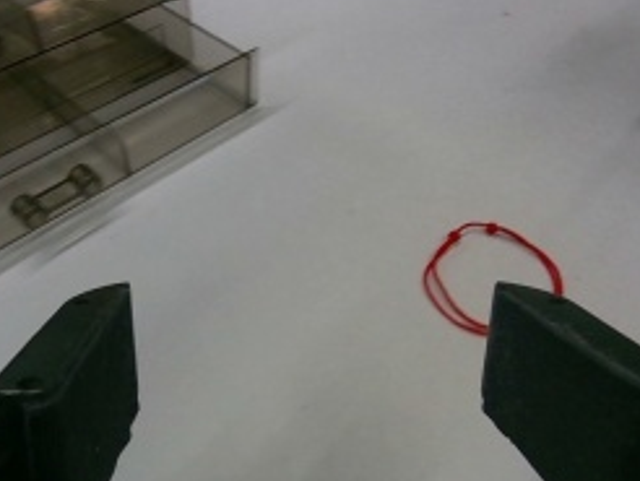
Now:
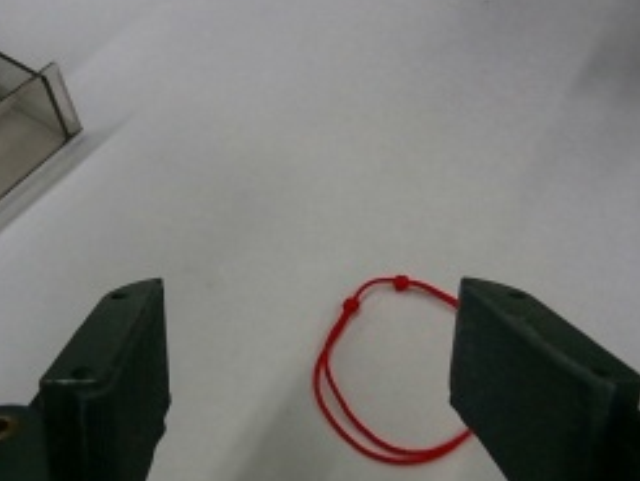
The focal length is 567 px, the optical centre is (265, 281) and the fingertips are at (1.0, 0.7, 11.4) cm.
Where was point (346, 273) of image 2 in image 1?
[452, 216]
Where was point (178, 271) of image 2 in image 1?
[325, 200]
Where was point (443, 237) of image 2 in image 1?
[525, 206]
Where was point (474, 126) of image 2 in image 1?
[555, 140]
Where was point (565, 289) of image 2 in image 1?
[615, 252]
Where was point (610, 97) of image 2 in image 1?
out of view
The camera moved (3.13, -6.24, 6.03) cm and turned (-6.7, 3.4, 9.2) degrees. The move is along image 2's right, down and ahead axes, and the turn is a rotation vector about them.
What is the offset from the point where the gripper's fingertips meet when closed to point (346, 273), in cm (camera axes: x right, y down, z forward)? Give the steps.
Match in image 1: (452, 216)
Lens distortion: small
Without the rotation = (452, 216) rotated by (6.7, -3.4, -9.2) degrees = (401, 123)
Disparity in y = 123 - 273 = -150 px
Pixels from centre = 123 - 281 = -158 px
Depth = (focal length × move down - pixels from centre × move ahead) / disparity = (567 × (-6.24) - (-158) × 6.03) / (-150) = (-3538.08 - (-952.74)) / (-150) = -2585.34 / (-150) = 17.2 cm
Right of the camera = (x - centre x) × depth / focal length = (346 - 265) × 17.2 / 567 = 2.5 cm
Down from the camera = (y - centre y) × depth / focal length = (273 - 281) × 17.2 / 567 = -0.2 cm
From the fingertips = (right, down, depth) - fingertips = (2.5, -0.2, 17.2) - (1.0, 0.7, 11.4) = (1.5, -0.9, 5.8) cm
Would the fingertips close on that exact spot? no
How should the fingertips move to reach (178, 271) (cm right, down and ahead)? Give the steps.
Match in image 1: (325, 200)
Lens distortion: small
Without the rotation = (325, 200) rotated by (6.7, -3.4, -9.2) degrees = (273, 125)
Disparity in y = 125 - 271 = -146 px
Pixels from centre = 125 - 281 = -156 px
Depth = (focal length × move down - pixels from centre × move ahead) / disparity = (567 × (-6.24) - (-156) × 6.03) / (-146) = (-3538.08 - (-940.68)) / (-146) = -2597.4 / (-146) = 17.8 cm
Right of the camera = (x - centre x) × depth / focal length = (178 - 265) × 17.8 / 567 = -2.7 cm
Down from the camera = (y - centre y) × depth / focal length = (271 - 281) × 17.8 / 567 = -0.3 cm
From the fingertips = (right, down, depth) - fingertips = (-2.7, -0.3, 17.8) - (1.0, 0.7, 11.4) = (-3.7, -1.0, 6.4) cm
Would the fingertips close on that exact spot? no
